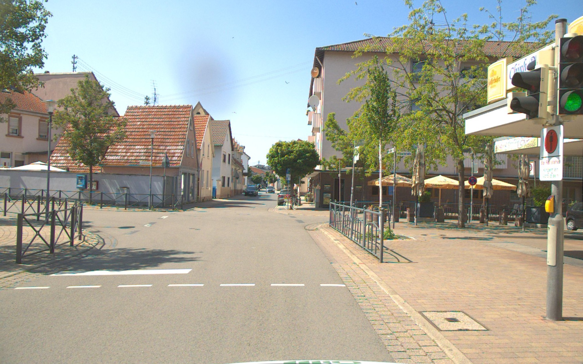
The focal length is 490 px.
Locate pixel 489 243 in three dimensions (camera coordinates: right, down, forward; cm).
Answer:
(505, 160, 1286)

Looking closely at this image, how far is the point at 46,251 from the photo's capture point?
34.5 feet

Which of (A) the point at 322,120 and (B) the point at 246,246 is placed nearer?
(B) the point at 246,246

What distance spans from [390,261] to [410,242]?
3485mm

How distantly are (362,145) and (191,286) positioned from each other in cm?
1683

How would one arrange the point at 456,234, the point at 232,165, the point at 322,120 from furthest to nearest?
the point at 232,165
the point at 322,120
the point at 456,234

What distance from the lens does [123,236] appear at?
1582 cm

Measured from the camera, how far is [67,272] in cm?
871

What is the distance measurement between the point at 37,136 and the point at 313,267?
43659 mm

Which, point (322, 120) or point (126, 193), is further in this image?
point (322, 120)

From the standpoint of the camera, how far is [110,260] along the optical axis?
10437mm

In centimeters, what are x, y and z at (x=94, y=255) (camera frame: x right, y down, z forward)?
(-472, 171, 1146)

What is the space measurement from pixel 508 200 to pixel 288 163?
59.4 feet

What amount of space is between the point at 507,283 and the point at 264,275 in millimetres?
3831

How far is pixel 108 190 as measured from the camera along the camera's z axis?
3321 centimetres

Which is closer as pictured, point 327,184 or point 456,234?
point 456,234

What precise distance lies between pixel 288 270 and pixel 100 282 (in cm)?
312

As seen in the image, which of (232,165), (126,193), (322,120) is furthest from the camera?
(232,165)

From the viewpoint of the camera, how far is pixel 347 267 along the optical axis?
30.2 ft

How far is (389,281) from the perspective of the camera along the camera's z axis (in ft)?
25.3

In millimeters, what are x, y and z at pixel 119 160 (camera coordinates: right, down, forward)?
(-13601, -1322, 37688)

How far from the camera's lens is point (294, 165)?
36581mm

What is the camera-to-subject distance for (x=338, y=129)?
34.7 metres
